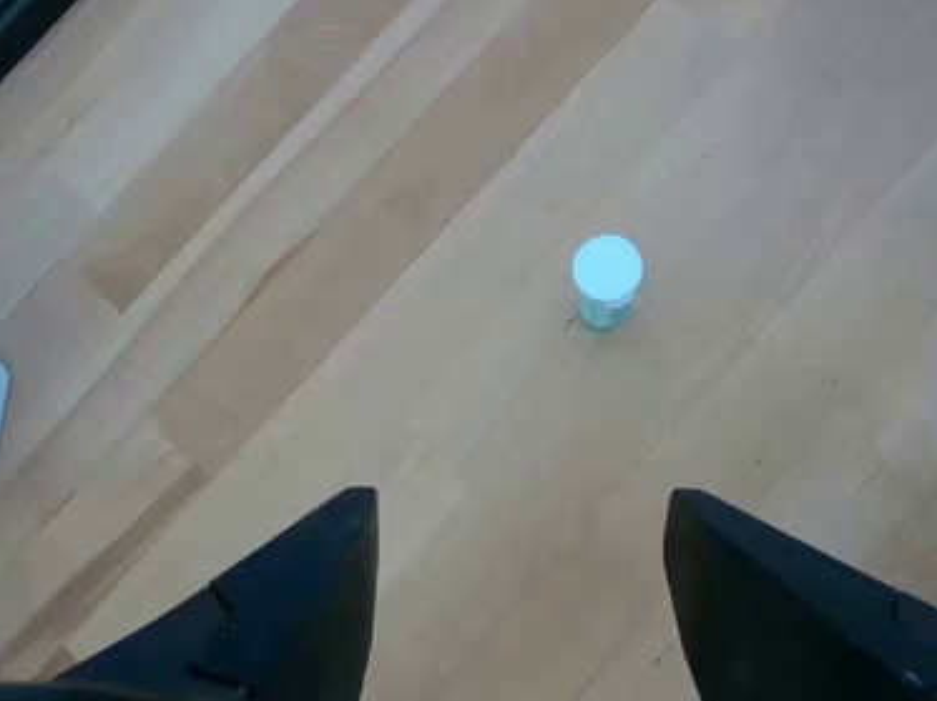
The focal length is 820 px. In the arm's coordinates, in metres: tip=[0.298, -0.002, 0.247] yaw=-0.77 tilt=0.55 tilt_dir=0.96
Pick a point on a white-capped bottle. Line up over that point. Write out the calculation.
White-capped bottle: at (609, 282)
Spot straight below the gripper: (529, 553)
Error right in the picture ≈ 0.033 m
Error up in the picture ≈ 0.101 m
Picture right, in the arm's axes = (cos(yaw), sin(yaw)) = (cos(-0.77), sin(-0.77)) = (0.718, -0.696)
Picture up, in the arm's axes = (-sin(yaw), cos(yaw)) = (0.696, 0.718)
Move = error right · picture right + error up · picture up = 0.033 · (0.718, -0.696) + 0.101 · (0.696, 0.718) = (0.094, 0.050) m
New position = tip + move = (0.298, -0.002) + (0.094, 0.050) = (0.392, 0.048) m
Length of the move = √(0.094² + 0.050²) = 0.106 m
Lined up already (within 0.02 m)? 0.106 ≥ 0.02, so no
